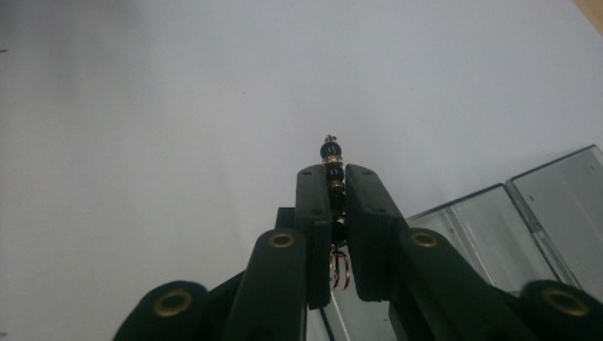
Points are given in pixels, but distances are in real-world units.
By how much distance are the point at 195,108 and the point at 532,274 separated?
26.0 centimetres

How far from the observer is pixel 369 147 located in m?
0.229

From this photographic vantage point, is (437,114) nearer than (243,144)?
No

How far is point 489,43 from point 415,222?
0.623ft

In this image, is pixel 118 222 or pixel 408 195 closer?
pixel 118 222

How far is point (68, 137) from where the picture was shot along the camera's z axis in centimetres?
21.2

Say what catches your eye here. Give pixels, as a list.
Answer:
- beaded trinket (332, 165)

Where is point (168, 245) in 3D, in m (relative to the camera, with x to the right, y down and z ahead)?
(-0.082, 0.047, 0.192)

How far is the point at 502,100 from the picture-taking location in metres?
0.256

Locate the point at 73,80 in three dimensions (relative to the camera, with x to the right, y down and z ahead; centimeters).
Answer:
(-17.0, -6.7, 22.8)

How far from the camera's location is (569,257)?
210 millimetres

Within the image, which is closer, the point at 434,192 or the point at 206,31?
the point at 434,192

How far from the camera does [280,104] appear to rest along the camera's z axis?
23.6 cm

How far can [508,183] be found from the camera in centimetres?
22.7

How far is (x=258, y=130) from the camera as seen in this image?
0.744ft

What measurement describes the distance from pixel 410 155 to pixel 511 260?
9.6cm

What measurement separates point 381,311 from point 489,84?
0.208 m

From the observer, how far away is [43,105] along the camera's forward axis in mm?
219
